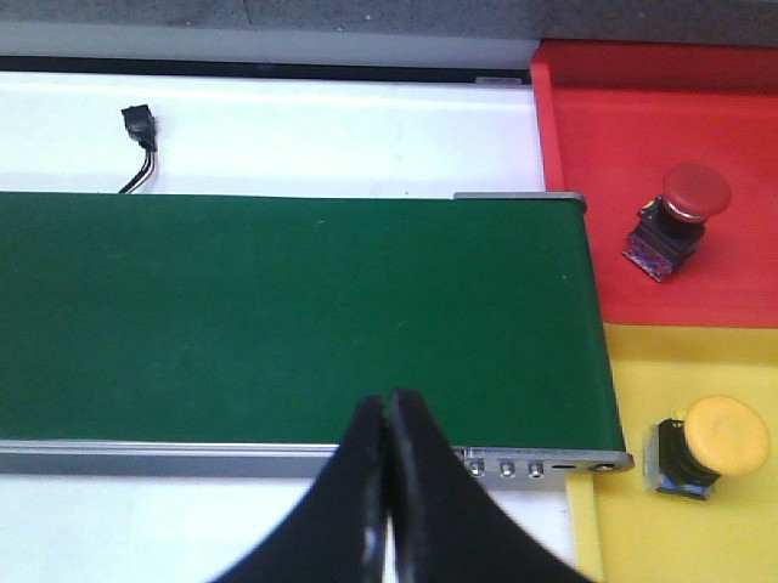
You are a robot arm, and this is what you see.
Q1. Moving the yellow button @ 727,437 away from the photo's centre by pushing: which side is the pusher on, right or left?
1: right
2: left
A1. 2

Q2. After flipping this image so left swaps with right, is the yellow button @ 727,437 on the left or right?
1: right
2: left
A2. 2

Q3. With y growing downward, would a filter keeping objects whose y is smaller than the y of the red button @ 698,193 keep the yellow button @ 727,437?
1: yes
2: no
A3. 2

